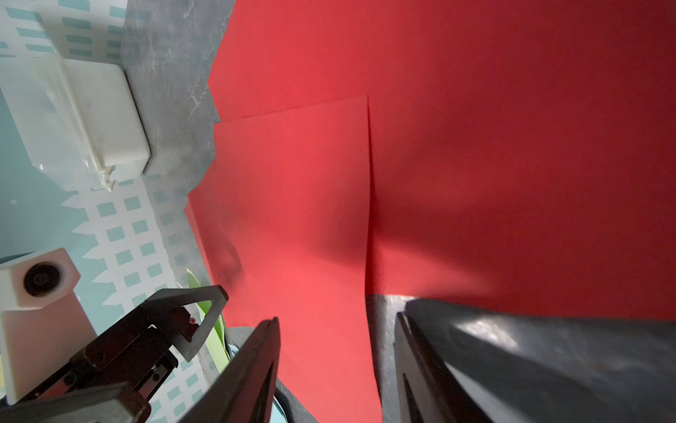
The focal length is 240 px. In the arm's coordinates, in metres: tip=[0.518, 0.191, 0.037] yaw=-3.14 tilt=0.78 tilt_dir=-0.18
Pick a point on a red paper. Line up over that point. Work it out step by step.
Red paper: pixel (278, 209)
Spot straight below the gripper: (368, 308)
Gap right in the picture ≈ -0.069 m
Gap up in the picture ≈ 0.028 m
Picture right, in the arm's axes = (cos(yaw), sin(yaw)) = (cos(-3.14), sin(-3.14)) = (-1.000, -0.002)
Picture up, in the arm's axes = (-sin(yaw), cos(yaw)) = (0.002, -1.000)
Move = gap right × picture right + gap up × picture up = -0.069 × (-1.000, -0.002) + 0.028 × (0.002, -1.000) = (0.069, -0.028) m
Target = tip + move = (0.518, 0.191) + (0.069, -0.028) = (0.587, 0.163) m
Distance to move = √(0.069² + (-0.028)²) = 0.074 m
Lined up before moving (within 0.02 m)? 0.074 ≥ 0.02, so no
